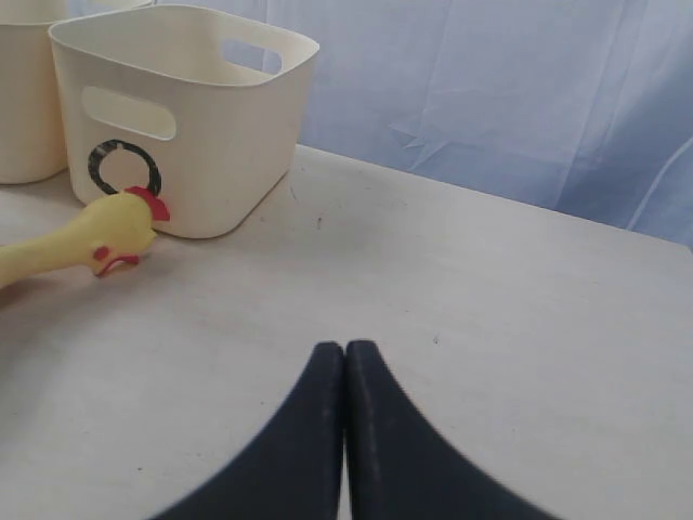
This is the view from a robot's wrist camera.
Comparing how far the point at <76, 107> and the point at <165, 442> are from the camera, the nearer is the point at <165, 442>.
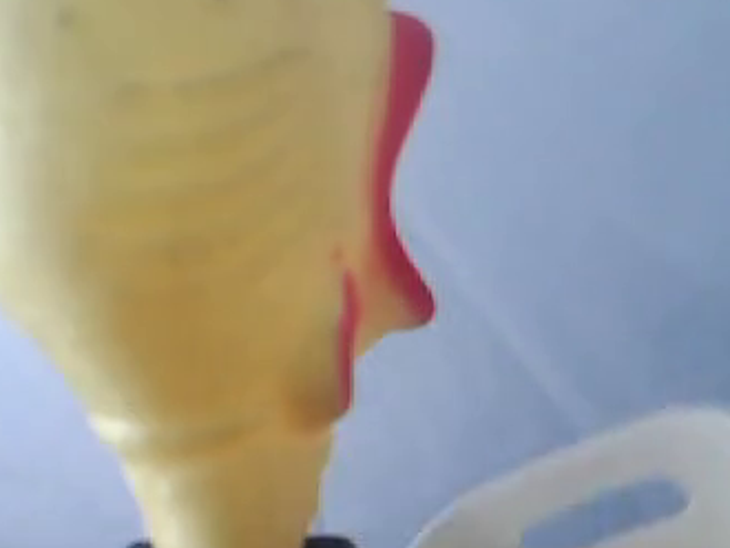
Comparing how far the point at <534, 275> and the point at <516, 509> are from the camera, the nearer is the point at <516, 509>.
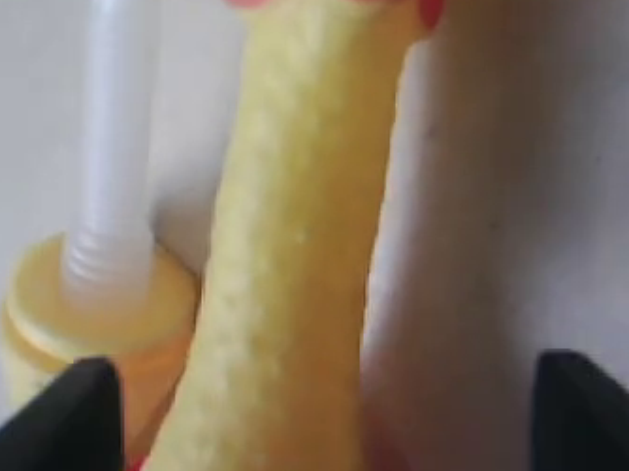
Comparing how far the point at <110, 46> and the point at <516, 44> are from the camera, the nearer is the point at <516, 44>.
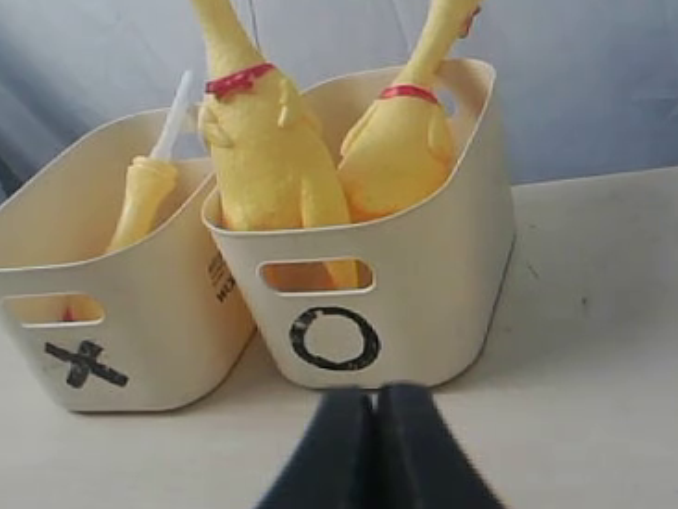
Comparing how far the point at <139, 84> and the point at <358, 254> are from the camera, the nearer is the point at <358, 254>.
